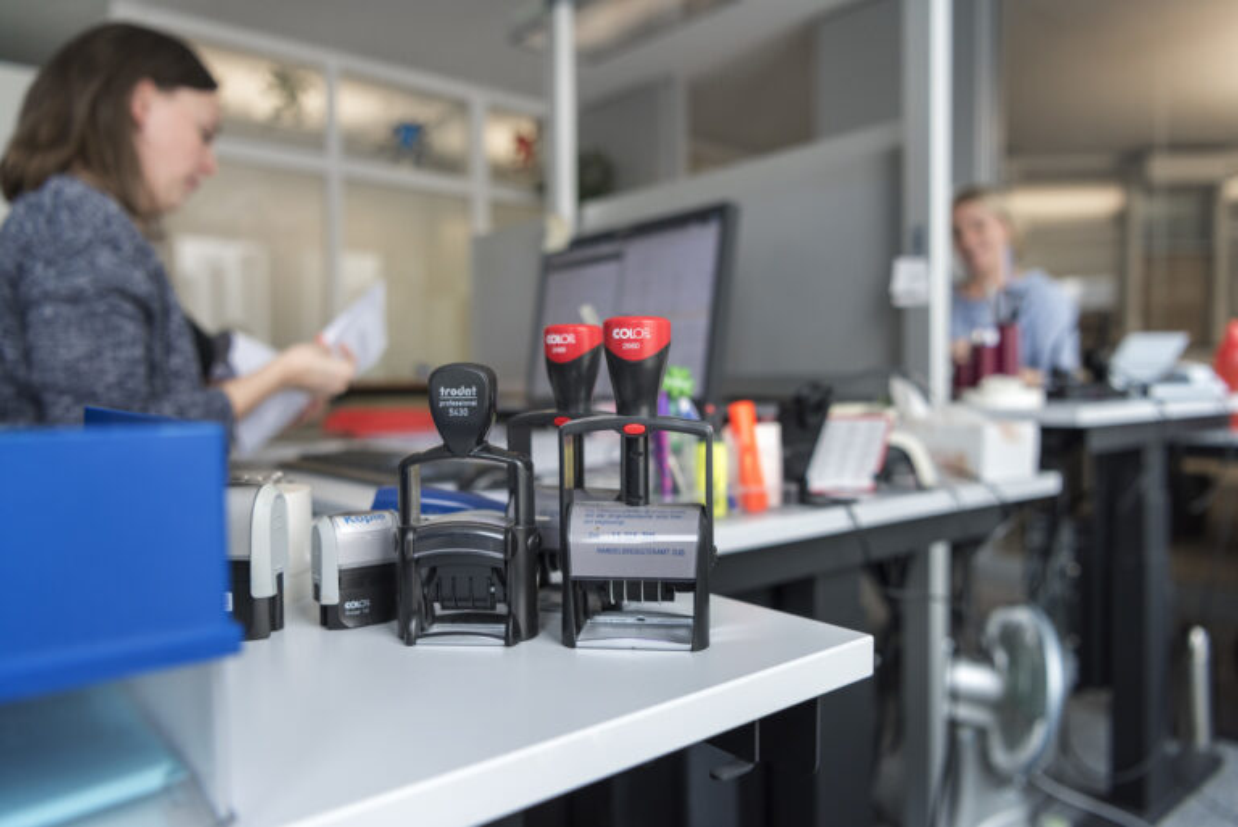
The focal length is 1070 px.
| the metal desk leg located at [1138, 621] distance from viewpoint | 2.23 m |
| the metal desk leg located at [1138, 621] measured length | 0.75 m |
| the metal desk leg located at [1138, 621] width | 0.11 m |
